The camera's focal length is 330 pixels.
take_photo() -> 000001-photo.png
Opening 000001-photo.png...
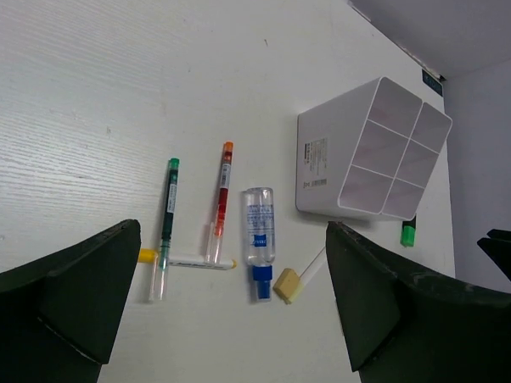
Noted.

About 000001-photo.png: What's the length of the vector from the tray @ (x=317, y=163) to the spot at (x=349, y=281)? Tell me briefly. Somewhere around 32.9 cm.
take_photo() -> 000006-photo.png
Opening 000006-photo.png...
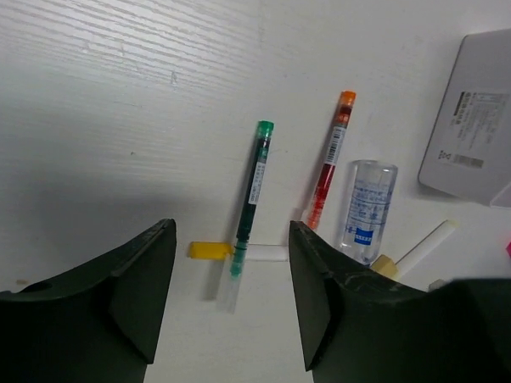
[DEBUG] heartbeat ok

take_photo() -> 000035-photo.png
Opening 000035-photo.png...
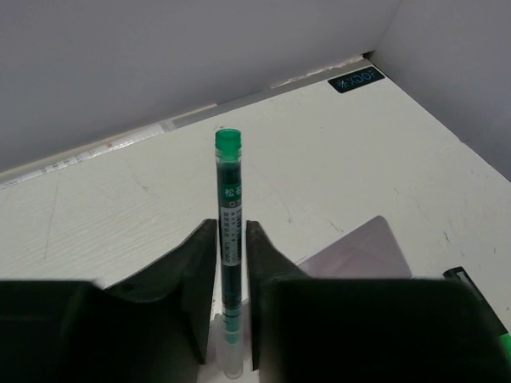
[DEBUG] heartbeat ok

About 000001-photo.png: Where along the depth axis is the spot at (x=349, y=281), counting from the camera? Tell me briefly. Somewhere near 11.6 cm.
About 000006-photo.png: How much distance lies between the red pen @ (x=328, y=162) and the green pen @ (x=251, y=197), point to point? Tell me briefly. Just about 7.0 cm.
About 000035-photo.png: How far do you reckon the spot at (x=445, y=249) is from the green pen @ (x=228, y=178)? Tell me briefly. Approximately 37.0 cm.
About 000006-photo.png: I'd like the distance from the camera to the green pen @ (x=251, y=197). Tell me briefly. Close to 23.5 cm.
